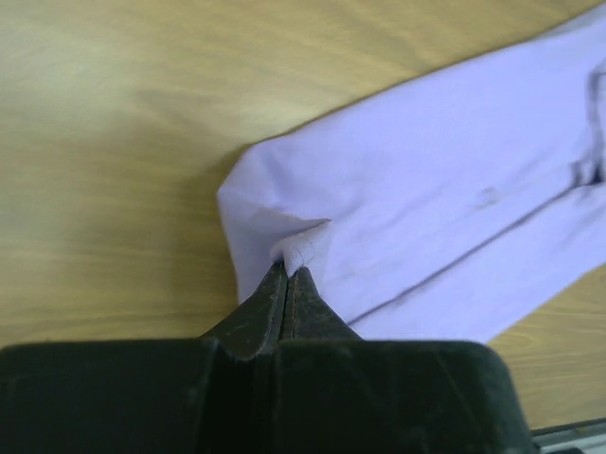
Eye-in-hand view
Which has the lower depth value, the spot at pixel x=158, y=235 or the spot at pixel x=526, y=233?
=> The spot at pixel x=158, y=235.
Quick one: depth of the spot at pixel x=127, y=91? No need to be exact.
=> Roughly 18 cm.
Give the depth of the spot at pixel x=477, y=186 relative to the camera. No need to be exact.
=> Roughly 28 cm.
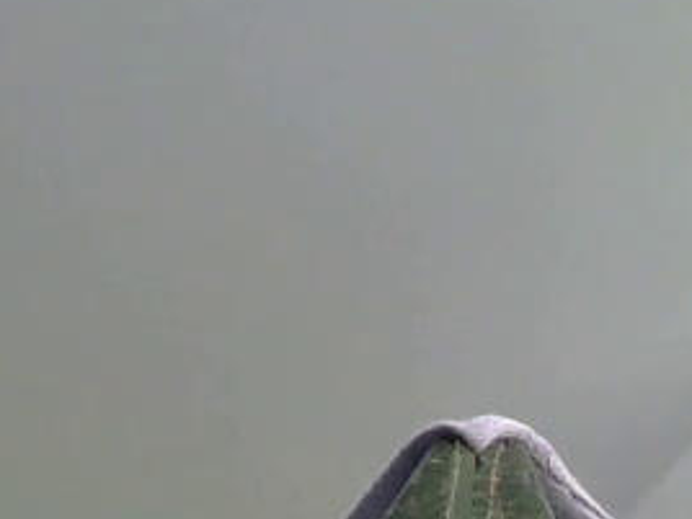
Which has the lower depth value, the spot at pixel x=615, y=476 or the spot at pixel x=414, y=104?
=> The spot at pixel x=414, y=104.
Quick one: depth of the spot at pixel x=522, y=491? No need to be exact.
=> Roughly 11 cm.
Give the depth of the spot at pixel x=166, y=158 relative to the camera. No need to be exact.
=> Roughly 79 cm.
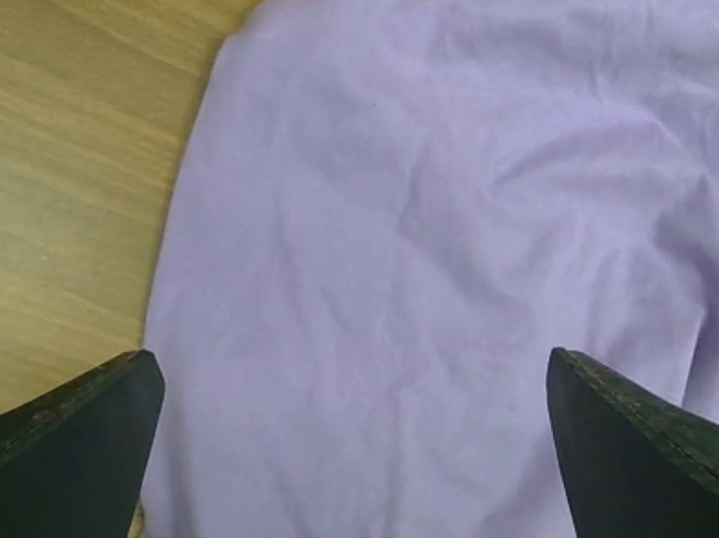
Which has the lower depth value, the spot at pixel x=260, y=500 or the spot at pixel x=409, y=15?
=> The spot at pixel x=260, y=500.
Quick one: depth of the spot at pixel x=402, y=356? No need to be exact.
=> Roughly 33 cm.
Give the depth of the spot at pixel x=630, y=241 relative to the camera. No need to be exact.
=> Roughly 40 cm.
